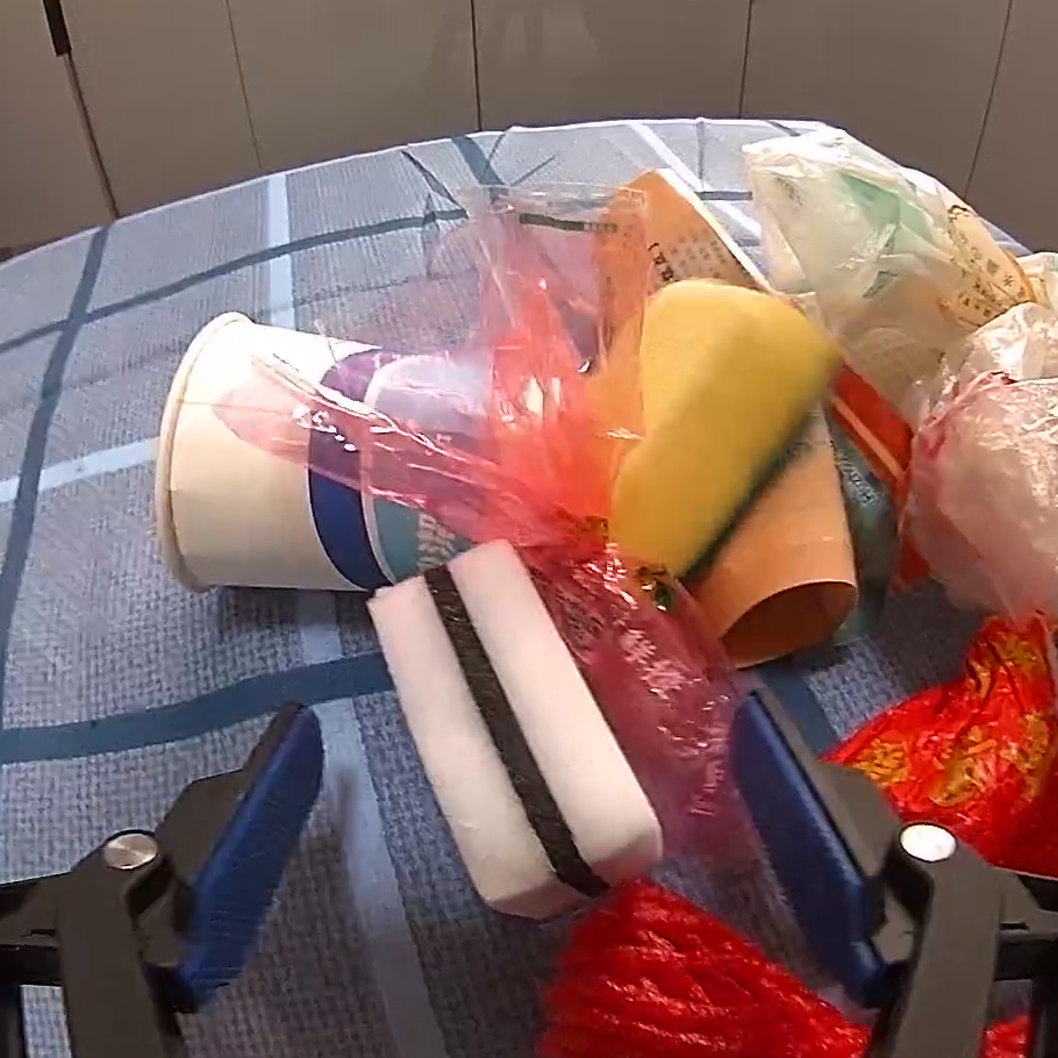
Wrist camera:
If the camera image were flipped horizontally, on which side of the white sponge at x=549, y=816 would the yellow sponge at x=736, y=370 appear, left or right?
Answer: left
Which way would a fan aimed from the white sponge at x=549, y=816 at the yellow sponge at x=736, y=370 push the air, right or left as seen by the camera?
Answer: right
